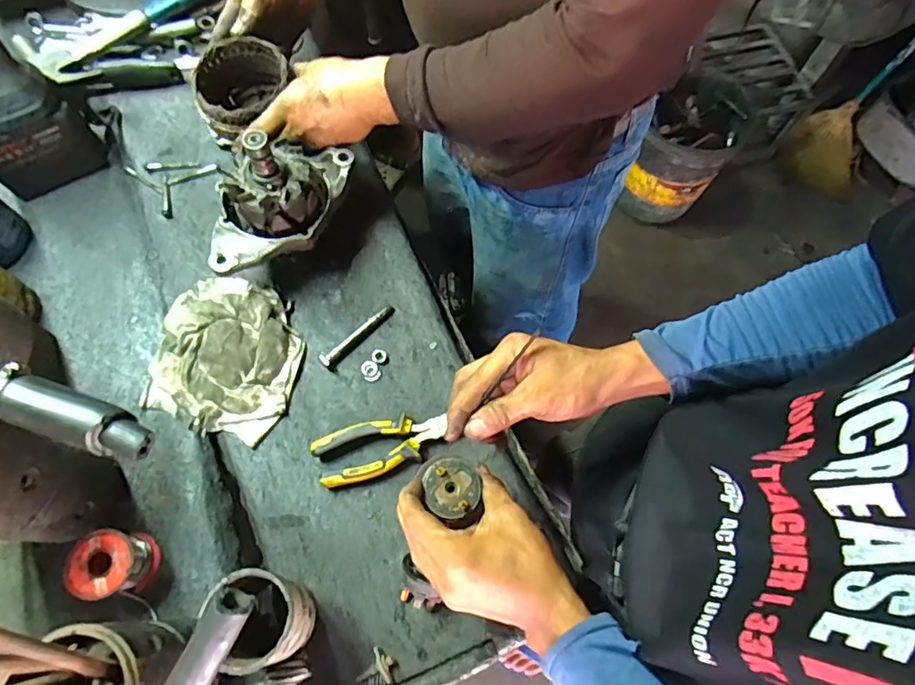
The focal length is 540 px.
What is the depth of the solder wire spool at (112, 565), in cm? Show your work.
Edge pixels: (62, 574), (161, 549)
True size: about 8.9 cm
Apparent size = sqrt((161 - 62)^2 + (574 - 549)^2) = 102 px
Depth = focal length * true size / apparent size = 540 * 8.9 / 102 = 47.1 cm
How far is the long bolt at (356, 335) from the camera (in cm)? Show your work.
Edge pixels: (322, 365), (389, 305)
True size: about 9.9 cm
Apparent size = sqrt((389 - 322)^2 + (365 - 305)^2) = 90 px
Depth = focal length * true size / apparent size = 540 * 9.9 / 90 = 59.4 cm
